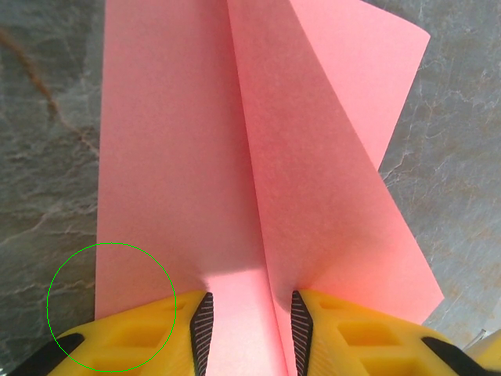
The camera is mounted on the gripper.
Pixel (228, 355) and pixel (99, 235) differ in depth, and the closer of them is pixel (99, 235).
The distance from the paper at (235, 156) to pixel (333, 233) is 4.3 cm.
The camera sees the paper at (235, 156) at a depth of 7.9 cm.
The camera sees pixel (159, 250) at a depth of 7.6 cm.
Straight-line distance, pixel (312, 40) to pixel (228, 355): 10.5 cm.
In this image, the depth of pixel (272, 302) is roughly 11.2 cm.
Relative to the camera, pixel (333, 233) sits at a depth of 9.9 cm.
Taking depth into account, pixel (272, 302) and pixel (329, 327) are 4.8 cm apart.
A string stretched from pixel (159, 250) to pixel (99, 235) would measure 1.5 cm.
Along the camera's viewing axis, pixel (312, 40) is 7.8 cm out.
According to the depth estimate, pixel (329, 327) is 6.7 cm from the camera.
